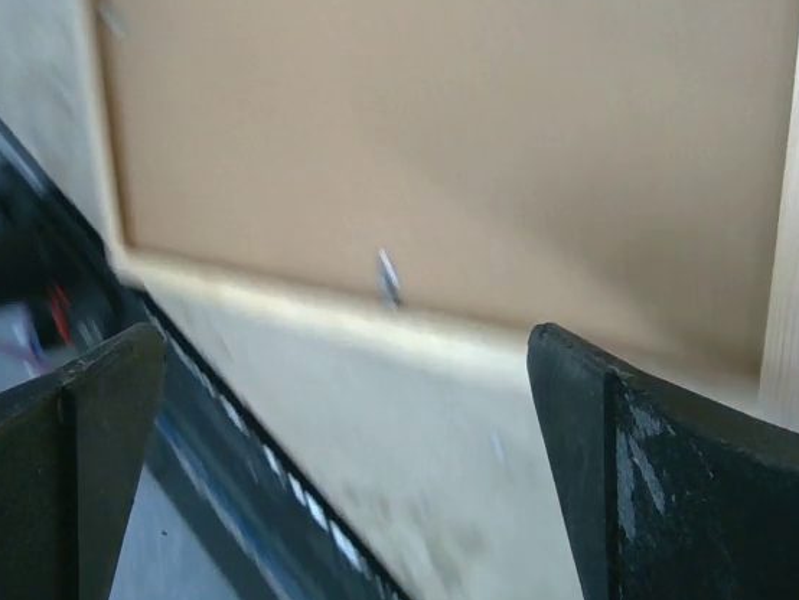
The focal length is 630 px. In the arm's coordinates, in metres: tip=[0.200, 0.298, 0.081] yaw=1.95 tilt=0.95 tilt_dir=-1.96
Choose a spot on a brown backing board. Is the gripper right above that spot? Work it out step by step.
Brown backing board: at (478, 95)
Spot straight below the gripper: (507, 275)
Offset right in the image ≈ -0.014 m
Offset up in the image ≈ 0.054 m
Image right, in the arm's axes = (cos(yaw), sin(yaw)) = (cos(1.95), sin(1.95)) = (-0.370, 0.929)
Image up, in the arm's axes = (-sin(yaw), cos(yaw)) = (-0.929, -0.370)
Move = offset right × image right + offset up × image up = -0.014 × (-0.370, 0.929) + 0.054 × (-0.929, -0.370) = (-0.045, -0.033) m
New position = tip + move = (0.200, 0.298) + (-0.045, -0.033) = (0.155, 0.265) m
Distance to move = √((-0.045)² + (-0.033)²) = 0.056 m
Lined up (within 0.02 m)? 0.056 ≥ 0.02, so no
